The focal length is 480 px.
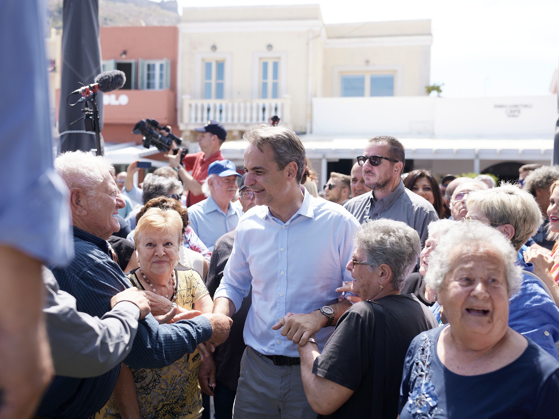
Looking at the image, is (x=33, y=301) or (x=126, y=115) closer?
(x=33, y=301)

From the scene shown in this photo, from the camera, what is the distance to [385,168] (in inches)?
160

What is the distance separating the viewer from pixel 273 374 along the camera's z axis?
254 cm

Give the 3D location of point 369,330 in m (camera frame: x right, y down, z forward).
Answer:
(0.38, 0.51, 2.01)

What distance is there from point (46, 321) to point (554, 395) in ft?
5.01

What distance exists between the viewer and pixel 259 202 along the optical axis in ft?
8.74

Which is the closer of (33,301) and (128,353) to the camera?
(33,301)

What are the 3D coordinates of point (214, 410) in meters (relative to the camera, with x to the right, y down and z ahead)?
(-0.46, 1.42, 3.43)

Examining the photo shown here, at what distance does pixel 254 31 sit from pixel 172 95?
3594 millimetres

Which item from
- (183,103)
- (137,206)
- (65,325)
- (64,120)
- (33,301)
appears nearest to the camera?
(33,301)

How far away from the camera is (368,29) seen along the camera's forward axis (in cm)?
1690

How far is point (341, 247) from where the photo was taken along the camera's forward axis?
2631 millimetres

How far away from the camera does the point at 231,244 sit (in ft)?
11.1

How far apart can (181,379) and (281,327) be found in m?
0.72

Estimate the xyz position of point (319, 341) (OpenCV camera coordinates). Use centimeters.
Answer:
(21, 70, 254)

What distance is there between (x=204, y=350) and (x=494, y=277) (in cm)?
182

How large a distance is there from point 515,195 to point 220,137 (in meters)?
4.27

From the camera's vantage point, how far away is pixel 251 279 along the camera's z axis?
290 cm

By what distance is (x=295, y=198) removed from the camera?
8.92ft

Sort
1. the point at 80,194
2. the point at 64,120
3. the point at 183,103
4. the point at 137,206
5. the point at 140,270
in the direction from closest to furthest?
the point at 80,194 < the point at 140,270 < the point at 64,120 < the point at 137,206 < the point at 183,103

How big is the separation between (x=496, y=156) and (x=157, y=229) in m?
12.2

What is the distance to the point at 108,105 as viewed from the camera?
16.7m
